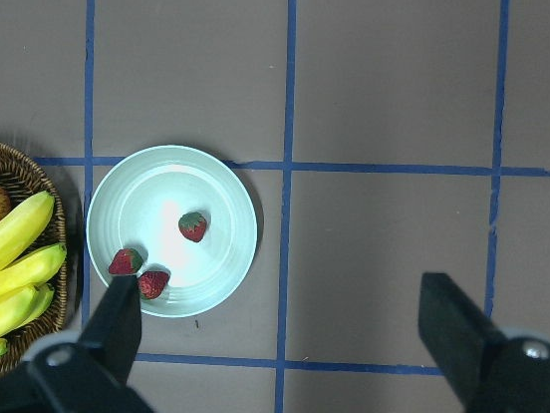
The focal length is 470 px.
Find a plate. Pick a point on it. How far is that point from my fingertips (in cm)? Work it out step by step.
Where the fingertips would meet: pixel (278, 284), depth ≈ 15.9 cm
Plate: pixel (167, 179), depth ≈ 54.3 cm
Forward = object depth − fingertip depth = 54.3 − 15.9 = 38.4 cm
Right of the fingertips ≈ -10.2 cm
Down from the fingertips ≈ -3.0 cm
Total distance = √(forward² + right² + down²) = √(38.4² + (-10.2)² + (-3.0)²) = 39.8 cm
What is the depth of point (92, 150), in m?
0.553
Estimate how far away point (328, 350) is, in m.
0.550
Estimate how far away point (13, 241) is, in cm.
48.6
